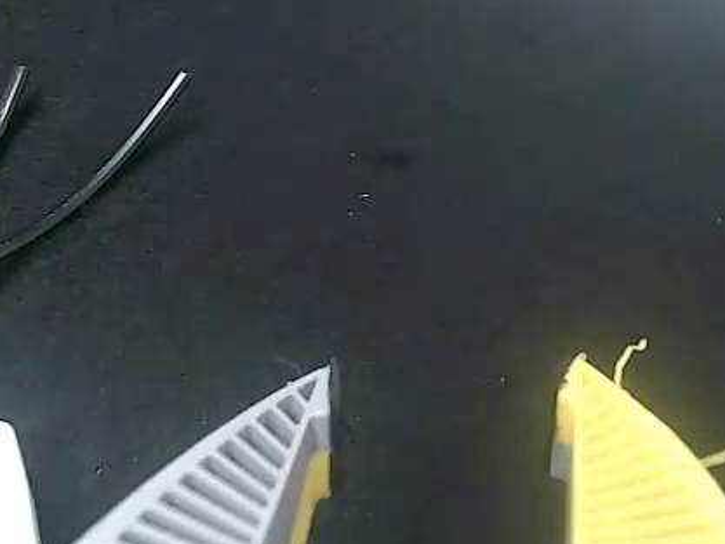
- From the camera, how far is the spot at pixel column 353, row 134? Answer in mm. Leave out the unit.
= 299
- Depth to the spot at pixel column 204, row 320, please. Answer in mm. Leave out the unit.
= 234
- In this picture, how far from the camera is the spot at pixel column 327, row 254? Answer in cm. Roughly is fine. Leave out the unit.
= 26
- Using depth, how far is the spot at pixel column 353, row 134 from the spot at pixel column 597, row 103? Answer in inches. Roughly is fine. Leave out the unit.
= 5
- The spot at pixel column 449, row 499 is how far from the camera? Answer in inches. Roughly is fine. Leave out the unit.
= 8
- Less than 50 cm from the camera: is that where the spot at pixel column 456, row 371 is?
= Yep.
